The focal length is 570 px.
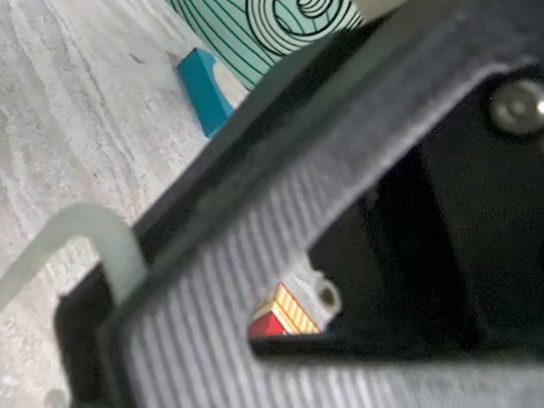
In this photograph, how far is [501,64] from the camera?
0.278 feet

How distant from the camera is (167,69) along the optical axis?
0.476m

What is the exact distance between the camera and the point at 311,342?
8.1cm

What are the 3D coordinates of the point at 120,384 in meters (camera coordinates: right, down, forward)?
(-0.017, 0.019, 0.065)

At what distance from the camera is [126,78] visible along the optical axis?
413 mm

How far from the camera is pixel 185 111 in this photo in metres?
0.459

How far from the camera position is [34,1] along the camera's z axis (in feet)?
1.191

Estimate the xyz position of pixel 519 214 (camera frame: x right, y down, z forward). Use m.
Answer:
(0.034, 0.000, 0.094)

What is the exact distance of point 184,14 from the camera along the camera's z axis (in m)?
0.627

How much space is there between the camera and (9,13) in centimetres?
33.4

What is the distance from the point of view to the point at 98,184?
32.3cm

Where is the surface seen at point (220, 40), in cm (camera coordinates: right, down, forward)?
(-6.2, -17.7, 64.3)
